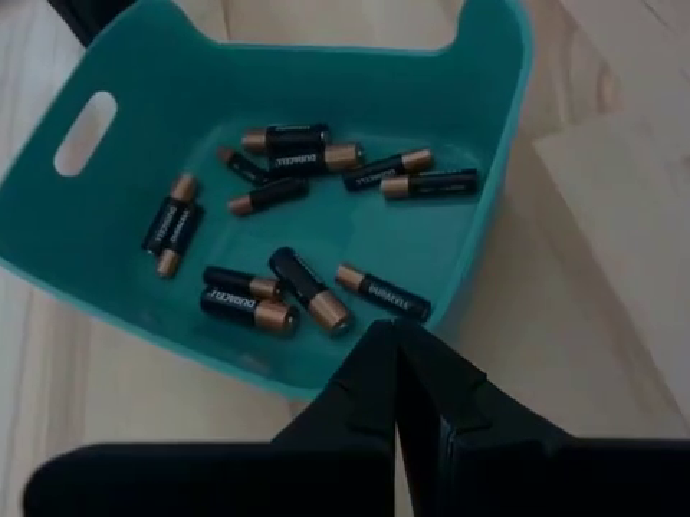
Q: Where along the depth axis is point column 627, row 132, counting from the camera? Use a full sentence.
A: Point column 627, row 132 has a depth from the camera of 19.8 cm.
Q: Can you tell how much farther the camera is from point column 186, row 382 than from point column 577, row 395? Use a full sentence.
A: Point column 186, row 382 sits deeper in the scene than point column 577, row 395, by 5.8 cm.
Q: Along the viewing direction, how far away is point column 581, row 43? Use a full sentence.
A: The range from the camera to point column 581, row 43 is 22.3 cm.
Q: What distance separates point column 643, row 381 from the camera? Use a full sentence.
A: The distance from the camera to point column 643, row 381 is 16.0 cm.
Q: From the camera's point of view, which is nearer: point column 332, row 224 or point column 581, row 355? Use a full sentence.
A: Point column 332, row 224 and point column 581, row 355 differ in depth, and the closer of them is point column 581, row 355.
